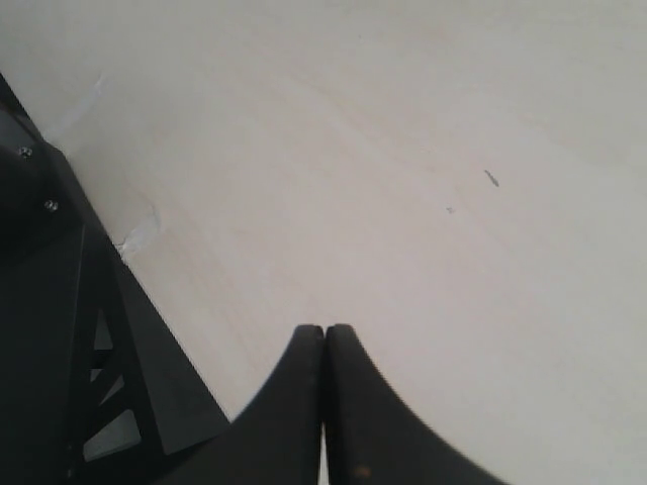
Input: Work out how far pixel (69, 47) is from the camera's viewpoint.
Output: 0.520 m
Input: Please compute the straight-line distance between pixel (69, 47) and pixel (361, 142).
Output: 0.357 m
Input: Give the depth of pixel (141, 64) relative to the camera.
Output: 0.471 m
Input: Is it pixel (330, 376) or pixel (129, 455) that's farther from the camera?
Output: pixel (129, 455)
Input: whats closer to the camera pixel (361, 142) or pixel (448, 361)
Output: pixel (448, 361)
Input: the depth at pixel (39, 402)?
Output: 0.376 m
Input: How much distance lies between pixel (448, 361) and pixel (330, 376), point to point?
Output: 0.196 m
